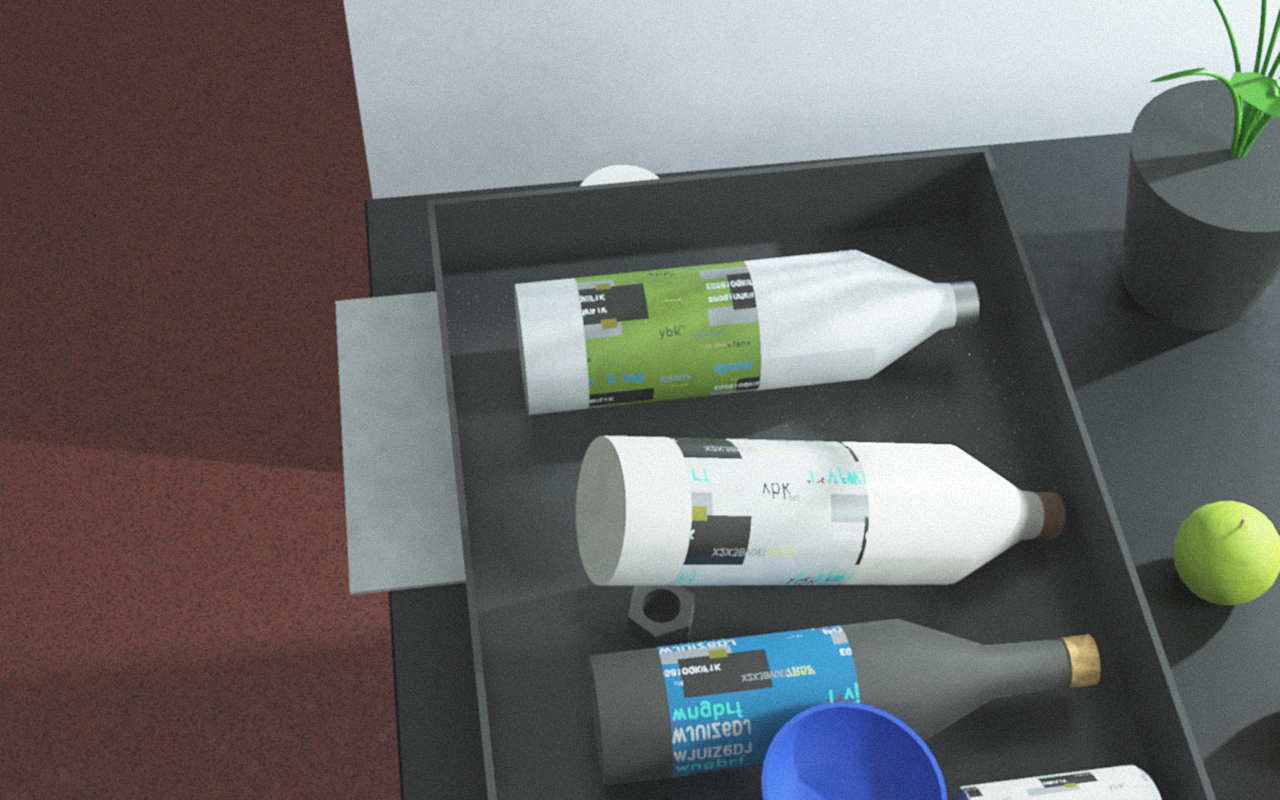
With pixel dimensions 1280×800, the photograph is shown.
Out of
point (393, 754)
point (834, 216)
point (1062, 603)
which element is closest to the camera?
point (1062, 603)

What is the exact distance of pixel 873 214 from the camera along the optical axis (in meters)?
1.39

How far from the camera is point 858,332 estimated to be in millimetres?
1255

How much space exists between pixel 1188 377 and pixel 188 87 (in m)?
1.66

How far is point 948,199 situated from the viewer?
1.39 m

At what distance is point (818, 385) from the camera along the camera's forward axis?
1.32 m

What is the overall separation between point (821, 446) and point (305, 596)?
1083 mm

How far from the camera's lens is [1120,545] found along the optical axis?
3.791 ft

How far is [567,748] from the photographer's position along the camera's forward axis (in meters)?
1.15

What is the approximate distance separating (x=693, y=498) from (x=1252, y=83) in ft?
1.47

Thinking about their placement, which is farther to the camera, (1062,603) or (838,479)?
(1062,603)

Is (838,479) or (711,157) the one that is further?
(711,157)

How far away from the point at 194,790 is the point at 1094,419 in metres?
1.09

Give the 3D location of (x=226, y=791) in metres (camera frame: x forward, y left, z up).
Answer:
(1.966, 0.428, -0.405)

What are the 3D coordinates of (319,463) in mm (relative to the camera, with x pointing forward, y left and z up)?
(2214, 373, -74)

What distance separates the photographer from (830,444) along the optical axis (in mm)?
1161

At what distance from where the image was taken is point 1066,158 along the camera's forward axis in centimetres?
145.4
